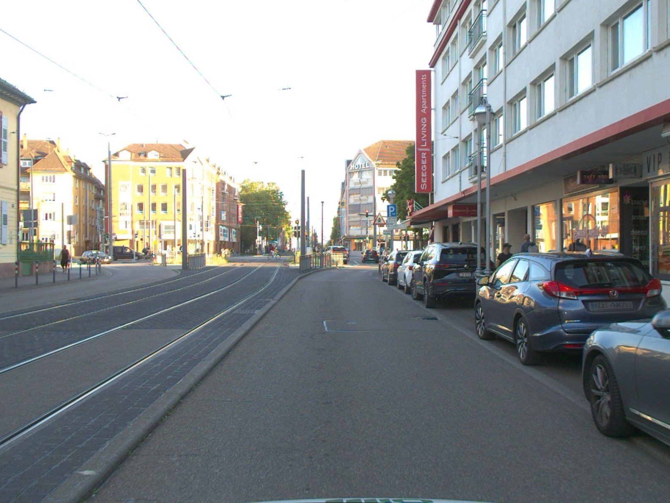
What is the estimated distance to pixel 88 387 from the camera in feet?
23.5

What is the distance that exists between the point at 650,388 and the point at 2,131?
115ft

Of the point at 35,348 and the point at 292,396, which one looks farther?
the point at 35,348

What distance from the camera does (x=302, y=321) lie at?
14519 mm

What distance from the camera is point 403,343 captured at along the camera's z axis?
36.9ft

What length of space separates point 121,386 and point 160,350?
8.79 ft

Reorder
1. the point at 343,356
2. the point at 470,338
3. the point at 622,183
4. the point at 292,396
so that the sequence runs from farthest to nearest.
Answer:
the point at 622,183
the point at 470,338
the point at 343,356
the point at 292,396

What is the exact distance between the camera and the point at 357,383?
7.81 metres

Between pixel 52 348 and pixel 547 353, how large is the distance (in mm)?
7038

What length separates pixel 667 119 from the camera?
10.7 m

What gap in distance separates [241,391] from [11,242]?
31245mm

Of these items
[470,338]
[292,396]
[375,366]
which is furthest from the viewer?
[470,338]

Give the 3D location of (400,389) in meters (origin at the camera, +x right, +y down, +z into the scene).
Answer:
(0.72, 1.44, 7.44)

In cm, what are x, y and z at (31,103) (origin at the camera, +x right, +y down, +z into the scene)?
(-1598, -740, 3579)

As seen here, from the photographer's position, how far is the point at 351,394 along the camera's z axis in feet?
23.6

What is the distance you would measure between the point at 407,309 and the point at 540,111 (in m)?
9.42

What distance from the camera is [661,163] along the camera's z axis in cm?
1357

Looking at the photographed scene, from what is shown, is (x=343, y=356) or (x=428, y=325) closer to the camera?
(x=343, y=356)

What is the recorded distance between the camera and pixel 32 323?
13568 mm

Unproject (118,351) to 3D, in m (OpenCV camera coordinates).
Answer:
(-3.07, 1.35, 9.64)

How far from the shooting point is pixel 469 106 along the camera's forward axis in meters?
32.7

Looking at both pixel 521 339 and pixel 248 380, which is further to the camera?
pixel 521 339

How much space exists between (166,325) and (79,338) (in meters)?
2.17
